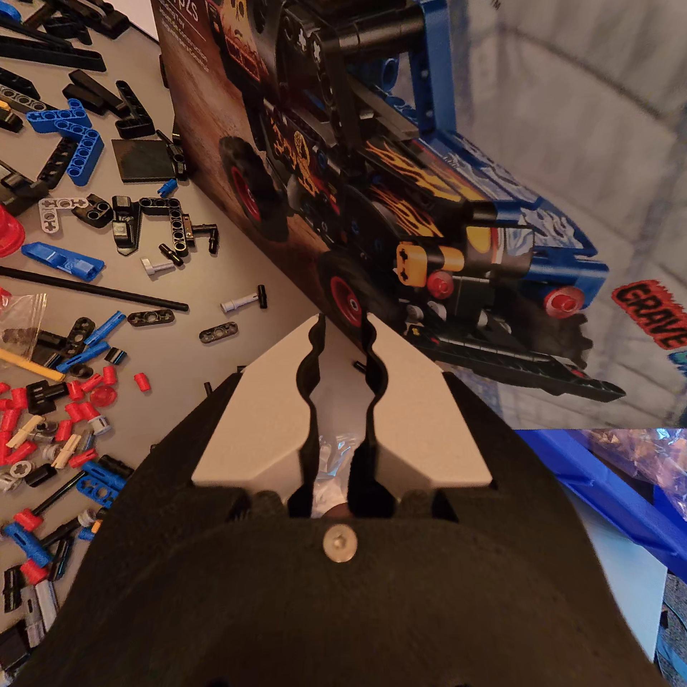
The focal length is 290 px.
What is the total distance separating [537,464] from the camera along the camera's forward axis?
0.219 feet

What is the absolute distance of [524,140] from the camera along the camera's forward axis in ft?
0.238

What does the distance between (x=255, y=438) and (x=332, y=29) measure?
11.7cm

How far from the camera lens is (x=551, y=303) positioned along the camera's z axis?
0.095 m

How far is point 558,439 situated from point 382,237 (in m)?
0.167

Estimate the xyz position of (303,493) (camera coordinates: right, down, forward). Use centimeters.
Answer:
(-2.4, 8.9, 17.1)

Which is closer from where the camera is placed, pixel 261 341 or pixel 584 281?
pixel 584 281

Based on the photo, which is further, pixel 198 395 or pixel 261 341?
pixel 261 341

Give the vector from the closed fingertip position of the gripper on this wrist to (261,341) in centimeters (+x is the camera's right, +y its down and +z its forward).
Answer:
(-5.5, 1.4, 3.8)

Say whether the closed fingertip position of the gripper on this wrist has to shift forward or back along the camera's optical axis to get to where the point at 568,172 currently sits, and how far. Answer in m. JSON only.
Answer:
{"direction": "back", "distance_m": 0.082}

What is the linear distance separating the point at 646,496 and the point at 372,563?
0.343 m

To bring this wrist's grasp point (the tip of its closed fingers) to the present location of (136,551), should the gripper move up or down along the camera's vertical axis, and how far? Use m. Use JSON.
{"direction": "down", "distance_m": 0.052}

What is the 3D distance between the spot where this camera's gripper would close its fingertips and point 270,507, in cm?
10.8

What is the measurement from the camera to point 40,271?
0.162 meters

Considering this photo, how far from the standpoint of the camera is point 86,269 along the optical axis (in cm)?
16.2

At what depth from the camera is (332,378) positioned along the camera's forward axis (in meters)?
0.199

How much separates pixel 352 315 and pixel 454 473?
12.8 centimetres

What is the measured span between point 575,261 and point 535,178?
0.026 meters

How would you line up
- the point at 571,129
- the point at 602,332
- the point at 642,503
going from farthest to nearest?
the point at 642,503 → the point at 602,332 → the point at 571,129

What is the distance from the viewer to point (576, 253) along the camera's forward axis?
0.265 feet

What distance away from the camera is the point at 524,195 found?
0.262 feet

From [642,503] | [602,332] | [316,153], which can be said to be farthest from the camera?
[642,503]

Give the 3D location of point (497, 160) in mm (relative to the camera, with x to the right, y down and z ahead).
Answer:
(42, -50, 79)

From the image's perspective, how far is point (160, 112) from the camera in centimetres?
21.3

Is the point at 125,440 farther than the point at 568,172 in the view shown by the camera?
Yes

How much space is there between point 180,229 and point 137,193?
0.133 feet

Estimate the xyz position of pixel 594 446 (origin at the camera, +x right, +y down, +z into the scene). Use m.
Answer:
(0.207, 0.085, 0.238)
